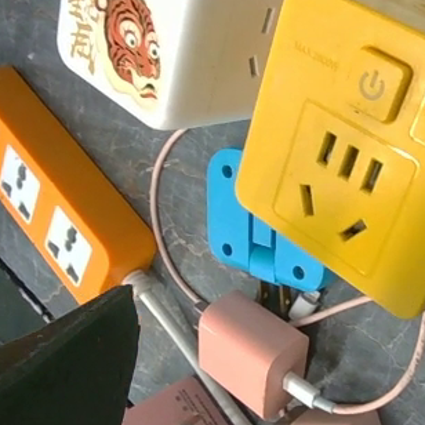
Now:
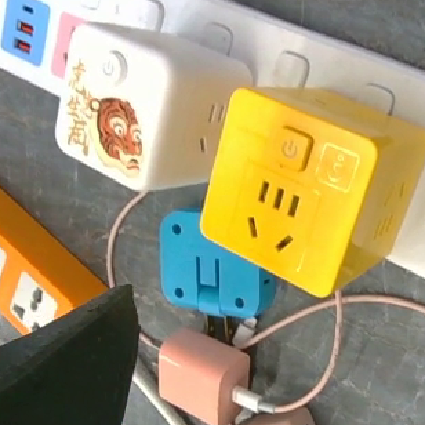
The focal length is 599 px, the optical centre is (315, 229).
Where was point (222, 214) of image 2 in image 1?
[264, 177]
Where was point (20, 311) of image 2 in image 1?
[54, 248]
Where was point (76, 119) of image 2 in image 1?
[80, 22]
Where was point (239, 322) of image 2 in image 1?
[298, 293]
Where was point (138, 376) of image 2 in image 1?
[180, 338]
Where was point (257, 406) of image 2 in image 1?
[312, 401]
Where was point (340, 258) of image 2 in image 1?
out of view
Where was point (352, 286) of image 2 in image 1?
out of view
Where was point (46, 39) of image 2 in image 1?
out of view
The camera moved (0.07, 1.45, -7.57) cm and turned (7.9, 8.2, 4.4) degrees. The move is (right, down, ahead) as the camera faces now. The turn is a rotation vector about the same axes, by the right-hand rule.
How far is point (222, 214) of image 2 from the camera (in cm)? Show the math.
In image 1: (264, 177)
Lens distortion: small
With the camera's turn undone = (264, 177) rotated by (-7.9, -8.2, -4.4) degrees = (175, 267)
Parallax in y = 267 − 214 = 53 px
Pixels from centre = 267 − 229 = 38 px
Depth = (focal length × move down − pixels from centre × move ahead) / parallax = (599 × 1.45 − 38 × (-7.57)) / 53 = (868.55 − (-287.66)) / 53 = 1156.21 / 53 = 21.8 cm
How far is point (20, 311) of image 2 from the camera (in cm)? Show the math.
In image 1: (54, 248)
Lens distortion: small
With the camera's turn undone = (54, 248) rotated by (-7.9, -8.2, -4.4) degrees = (-55, 362)
Parallax in x = -55 − 20 = -75 px
Pixels from centre = -55 − 315 = -370 px
Depth = (focal length × move right − pixels from centre × move ahead) / parallax = (599 × 0.07 − (-370) × (-7.57)) / (-75) = (41.93 − 2800.9) / (-75) = -2758.97 / (-75) = 36.8 cm
